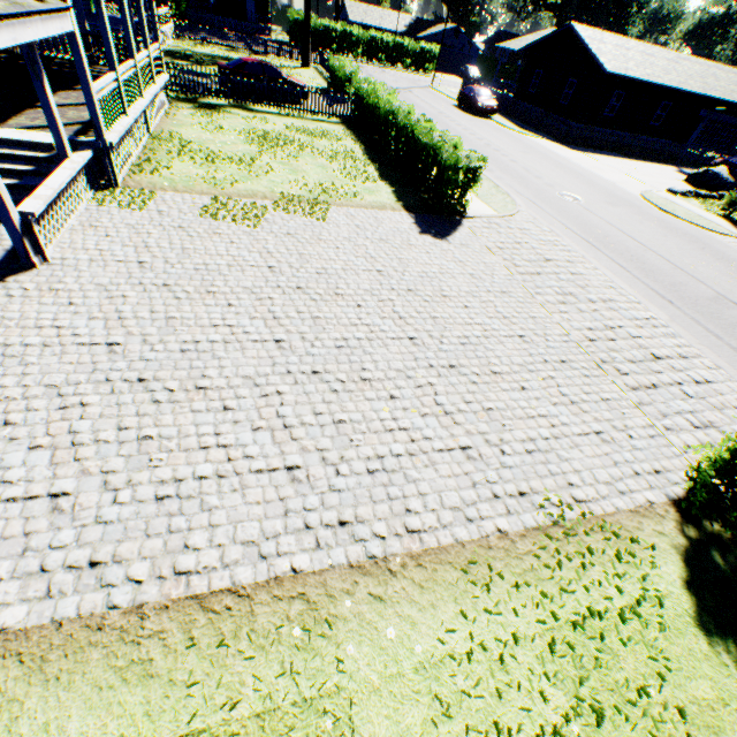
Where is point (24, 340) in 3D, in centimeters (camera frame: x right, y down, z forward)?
(-509, -42, 546)

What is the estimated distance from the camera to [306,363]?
6.13 meters

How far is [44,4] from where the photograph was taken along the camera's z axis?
6312 mm

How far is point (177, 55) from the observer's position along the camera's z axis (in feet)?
86.7

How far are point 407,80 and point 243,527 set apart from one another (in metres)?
51.1

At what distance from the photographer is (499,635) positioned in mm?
3771

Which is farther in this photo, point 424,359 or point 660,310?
point 660,310

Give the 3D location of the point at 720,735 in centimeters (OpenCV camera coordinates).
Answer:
(333, 347, 349)

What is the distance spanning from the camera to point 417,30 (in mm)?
60531

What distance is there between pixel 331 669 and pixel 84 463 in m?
3.52

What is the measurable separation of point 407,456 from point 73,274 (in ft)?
22.4

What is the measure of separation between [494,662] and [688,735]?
1833mm

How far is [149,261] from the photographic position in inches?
293

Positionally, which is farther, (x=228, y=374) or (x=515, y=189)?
(x=515, y=189)

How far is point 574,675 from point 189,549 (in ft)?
13.3

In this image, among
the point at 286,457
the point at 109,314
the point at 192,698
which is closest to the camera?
the point at 192,698

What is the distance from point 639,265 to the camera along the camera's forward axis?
39.4 ft

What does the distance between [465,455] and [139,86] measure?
15.2 meters

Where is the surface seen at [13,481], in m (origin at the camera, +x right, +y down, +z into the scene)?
(-3.88, 1.24, 4.02)

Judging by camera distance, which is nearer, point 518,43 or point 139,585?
point 139,585

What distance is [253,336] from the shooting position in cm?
638

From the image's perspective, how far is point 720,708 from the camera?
3643mm

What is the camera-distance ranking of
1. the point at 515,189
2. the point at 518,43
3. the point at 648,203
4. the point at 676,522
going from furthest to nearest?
the point at 518,43 > the point at 648,203 > the point at 515,189 > the point at 676,522
